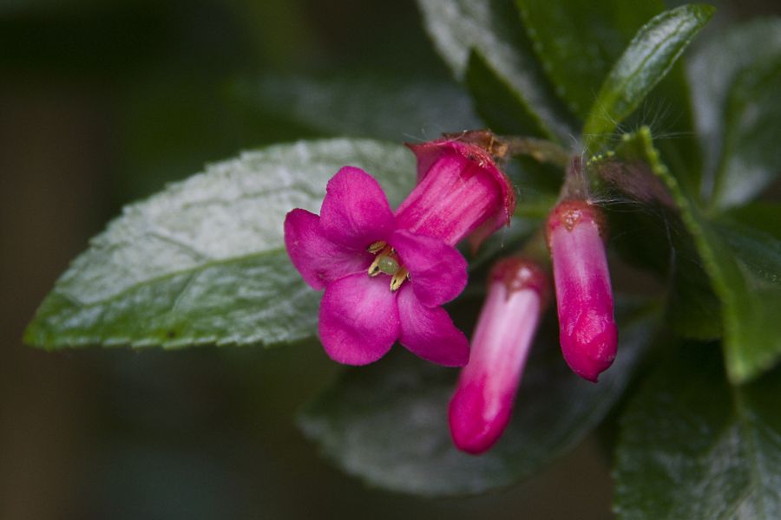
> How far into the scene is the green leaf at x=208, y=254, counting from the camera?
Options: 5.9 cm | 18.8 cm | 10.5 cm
10.5 cm
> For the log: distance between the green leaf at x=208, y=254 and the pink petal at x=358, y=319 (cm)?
1.8 cm
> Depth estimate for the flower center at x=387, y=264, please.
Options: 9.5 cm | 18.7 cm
9.5 cm
